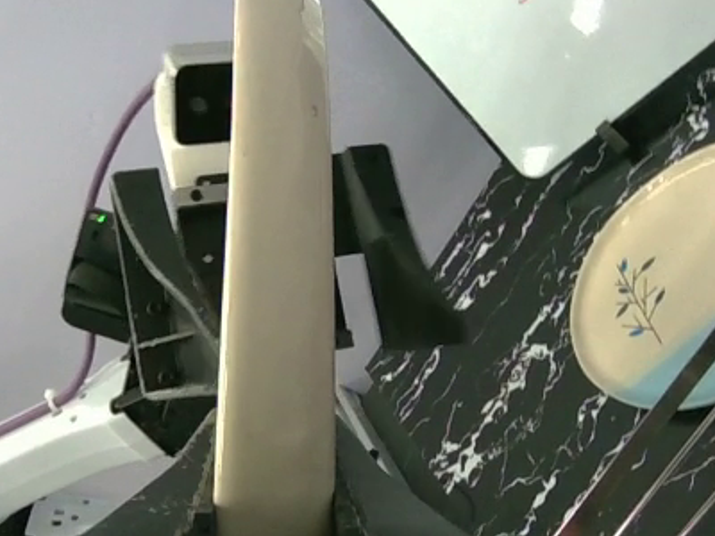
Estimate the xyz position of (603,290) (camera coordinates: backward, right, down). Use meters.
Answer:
(-0.582, 0.195, 0.019)

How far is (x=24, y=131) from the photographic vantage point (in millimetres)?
701

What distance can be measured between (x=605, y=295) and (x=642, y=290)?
0.114 ft

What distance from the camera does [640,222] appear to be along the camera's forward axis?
58.3cm

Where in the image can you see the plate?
(276, 215)

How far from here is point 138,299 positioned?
291mm

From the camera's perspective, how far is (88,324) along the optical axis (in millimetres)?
393

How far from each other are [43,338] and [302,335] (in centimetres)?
77.6

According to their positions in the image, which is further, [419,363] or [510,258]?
[419,363]

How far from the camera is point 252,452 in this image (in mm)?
83

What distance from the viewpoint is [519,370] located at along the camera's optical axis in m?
0.631

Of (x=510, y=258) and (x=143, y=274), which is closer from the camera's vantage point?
(x=143, y=274)

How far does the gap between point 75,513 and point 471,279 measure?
455 millimetres

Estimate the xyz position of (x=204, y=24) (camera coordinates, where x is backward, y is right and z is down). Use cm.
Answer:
(-71.4, -15.5, -24.5)

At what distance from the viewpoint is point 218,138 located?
33.8cm

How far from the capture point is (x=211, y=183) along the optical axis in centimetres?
33.5

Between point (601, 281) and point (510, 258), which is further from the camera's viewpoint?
point (510, 258)

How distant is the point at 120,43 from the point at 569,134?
443mm
